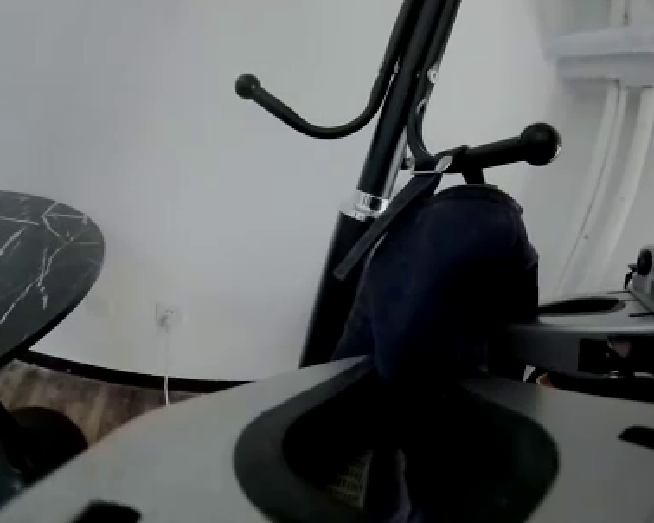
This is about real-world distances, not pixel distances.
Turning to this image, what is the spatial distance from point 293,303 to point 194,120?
68.9cm

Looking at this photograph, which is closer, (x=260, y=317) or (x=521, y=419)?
(x=521, y=419)

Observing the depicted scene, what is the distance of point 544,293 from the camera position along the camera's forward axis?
1093 mm

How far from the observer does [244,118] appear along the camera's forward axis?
0.698 meters

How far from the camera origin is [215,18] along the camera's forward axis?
0.549 meters

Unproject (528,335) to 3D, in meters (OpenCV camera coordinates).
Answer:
(0.108, 0.044, 0.116)

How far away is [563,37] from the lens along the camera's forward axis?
0.709 m

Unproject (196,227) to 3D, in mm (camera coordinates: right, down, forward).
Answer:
(-407, -97, 794)

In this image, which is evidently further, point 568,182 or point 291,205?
point 568,182

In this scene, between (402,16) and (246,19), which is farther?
(246,19)

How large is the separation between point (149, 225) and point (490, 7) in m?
1.555

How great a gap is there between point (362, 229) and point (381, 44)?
0.833 meters

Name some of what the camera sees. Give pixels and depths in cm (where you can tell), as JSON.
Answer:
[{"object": "hook", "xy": [497, 151], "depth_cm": 11.3}, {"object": "thin dark strap", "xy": [390, 217]}]

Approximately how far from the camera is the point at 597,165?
2.657 ft

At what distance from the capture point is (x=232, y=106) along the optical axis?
2.213 feet

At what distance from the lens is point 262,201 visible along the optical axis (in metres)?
0.815

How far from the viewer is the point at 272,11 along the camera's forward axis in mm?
571

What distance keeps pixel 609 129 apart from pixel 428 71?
152.6cm
